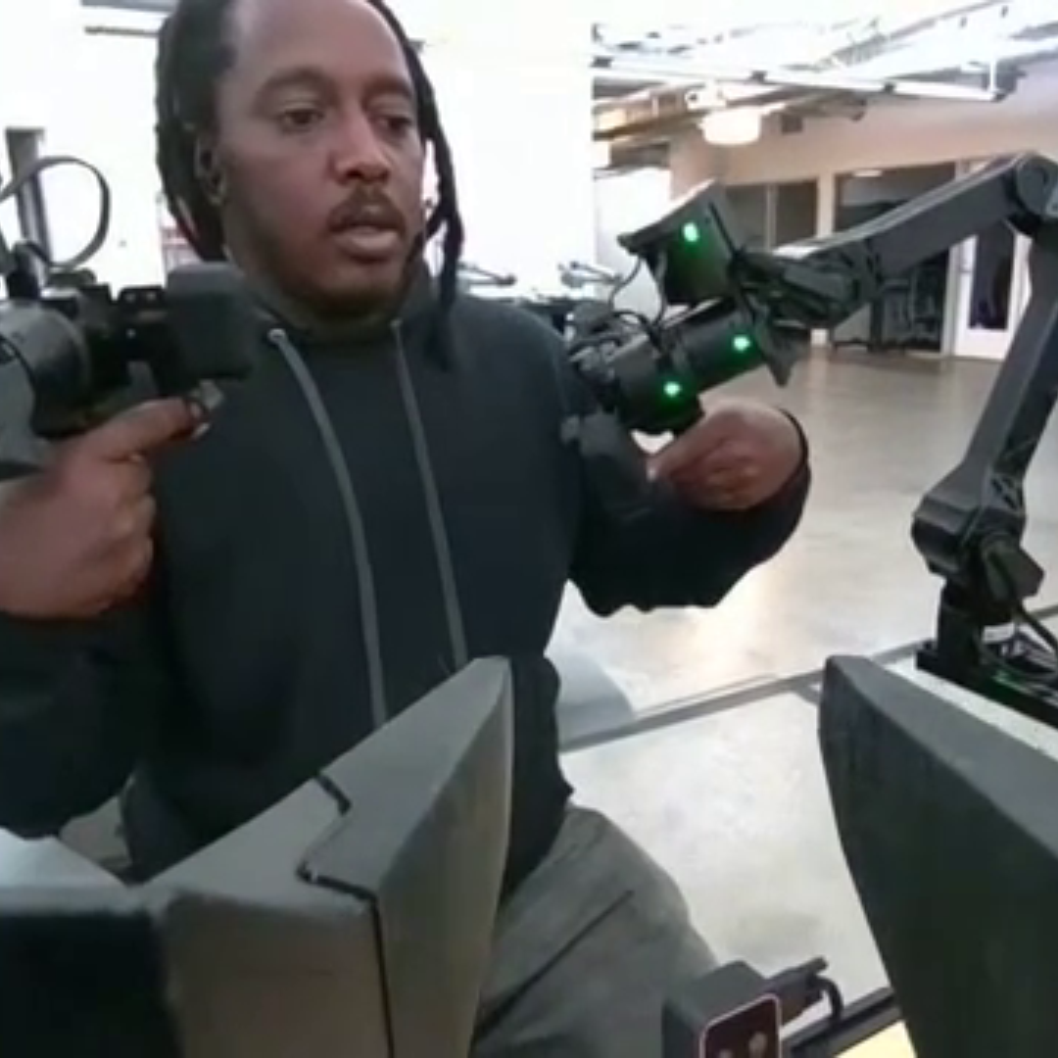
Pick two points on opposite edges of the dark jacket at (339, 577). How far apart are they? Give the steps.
Real span: about 55.1 cm
Opposite edges: (133, 845), (537, 321)
Apparent span = sqrt((537 - 133)^2 + (845 - 321)^2) = 662 px
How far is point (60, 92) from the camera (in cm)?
202.6
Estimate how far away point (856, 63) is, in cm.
533.3
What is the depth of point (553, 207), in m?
5.007
